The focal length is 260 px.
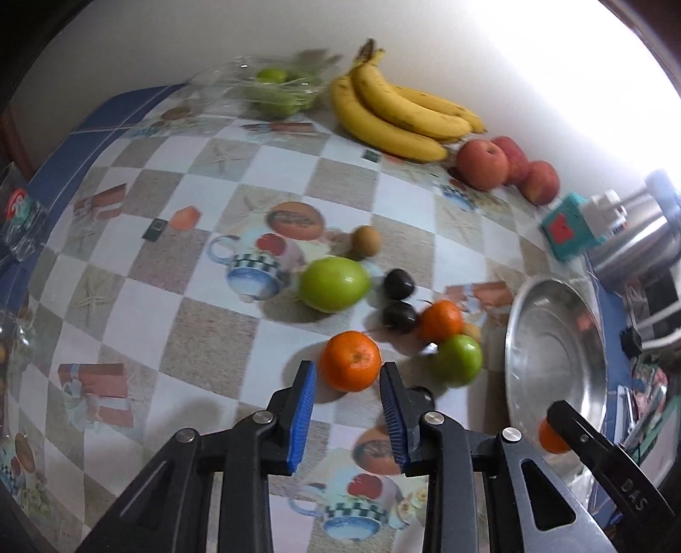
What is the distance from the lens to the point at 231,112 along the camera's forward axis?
0.27m

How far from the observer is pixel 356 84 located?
0.24 m

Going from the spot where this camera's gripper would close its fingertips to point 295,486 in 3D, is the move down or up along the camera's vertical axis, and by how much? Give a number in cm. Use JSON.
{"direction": "down", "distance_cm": 9.4}

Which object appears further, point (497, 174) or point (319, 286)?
point (497, 174)

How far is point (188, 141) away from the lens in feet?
0.75

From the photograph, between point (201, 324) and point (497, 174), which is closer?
point (201, 324)

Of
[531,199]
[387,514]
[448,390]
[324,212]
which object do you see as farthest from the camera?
[531,199]

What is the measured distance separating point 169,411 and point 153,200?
7.83 inches

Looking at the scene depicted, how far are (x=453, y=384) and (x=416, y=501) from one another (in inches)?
3.94

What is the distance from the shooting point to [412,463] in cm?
6.6

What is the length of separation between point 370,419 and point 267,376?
0.08 meters

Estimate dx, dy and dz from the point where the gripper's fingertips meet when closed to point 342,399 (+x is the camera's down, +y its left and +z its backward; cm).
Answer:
(3.5, 0.1, -4.4)

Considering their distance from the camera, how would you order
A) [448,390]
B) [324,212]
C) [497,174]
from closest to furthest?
[448,390] → [324,212] → [497,174]

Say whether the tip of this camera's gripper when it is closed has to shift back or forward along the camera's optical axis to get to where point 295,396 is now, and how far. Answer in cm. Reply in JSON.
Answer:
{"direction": "back", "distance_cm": 3.7}

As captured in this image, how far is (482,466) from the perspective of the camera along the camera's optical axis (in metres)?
0.07

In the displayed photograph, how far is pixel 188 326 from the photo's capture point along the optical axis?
169mm

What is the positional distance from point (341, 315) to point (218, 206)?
151mm

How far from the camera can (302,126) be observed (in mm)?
275

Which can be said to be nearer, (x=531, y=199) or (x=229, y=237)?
(x=229, y=237)

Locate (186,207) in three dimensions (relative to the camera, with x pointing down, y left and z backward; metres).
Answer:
(-0.087, 0.149, -0.203)

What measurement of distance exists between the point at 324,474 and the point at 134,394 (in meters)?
0.15

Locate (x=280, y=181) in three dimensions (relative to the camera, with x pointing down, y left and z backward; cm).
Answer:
(-11.5, 6.3, -23.2)

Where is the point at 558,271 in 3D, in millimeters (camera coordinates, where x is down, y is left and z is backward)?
(-41, -315, -289)

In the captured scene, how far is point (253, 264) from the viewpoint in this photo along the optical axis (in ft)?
0.65

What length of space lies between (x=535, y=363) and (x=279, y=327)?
26.0 cm

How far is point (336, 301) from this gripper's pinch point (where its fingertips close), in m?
0.05

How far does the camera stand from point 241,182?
22.3 centimetres
